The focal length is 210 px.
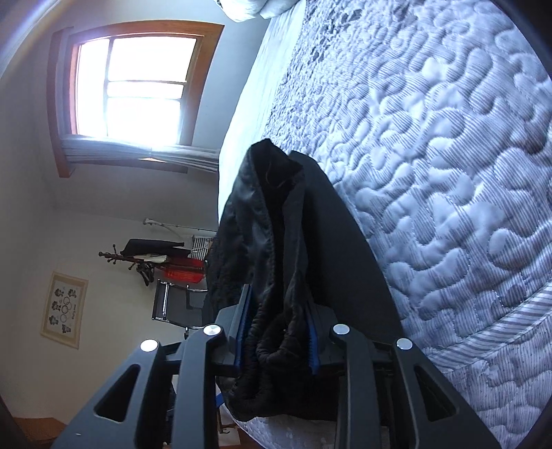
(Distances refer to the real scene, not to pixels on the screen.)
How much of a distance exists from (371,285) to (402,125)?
0.110m

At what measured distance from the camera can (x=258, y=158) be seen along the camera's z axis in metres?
0.133

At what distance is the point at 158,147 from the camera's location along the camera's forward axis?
1.797 meters

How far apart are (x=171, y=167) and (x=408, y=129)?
8.211ft

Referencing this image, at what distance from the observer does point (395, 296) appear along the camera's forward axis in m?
0.119

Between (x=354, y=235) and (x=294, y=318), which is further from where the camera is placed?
(x=354, y=235)

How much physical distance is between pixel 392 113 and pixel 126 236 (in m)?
3.042

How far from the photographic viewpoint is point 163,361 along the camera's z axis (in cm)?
6.1

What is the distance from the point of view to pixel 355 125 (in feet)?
0.542

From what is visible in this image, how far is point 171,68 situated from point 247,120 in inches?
55.76

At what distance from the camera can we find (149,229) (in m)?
2.536

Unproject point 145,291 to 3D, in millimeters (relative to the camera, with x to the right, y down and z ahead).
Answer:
(-1523, 660, 2072)

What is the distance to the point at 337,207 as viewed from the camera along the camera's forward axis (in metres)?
0.132

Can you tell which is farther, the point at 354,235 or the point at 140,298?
the point at 140,298

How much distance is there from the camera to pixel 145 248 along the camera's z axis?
1941 millimetres

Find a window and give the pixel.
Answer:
(134, 90)

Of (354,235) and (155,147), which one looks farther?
(155,147)

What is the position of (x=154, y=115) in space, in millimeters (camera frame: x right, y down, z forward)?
(-1268, -1253, 1695)
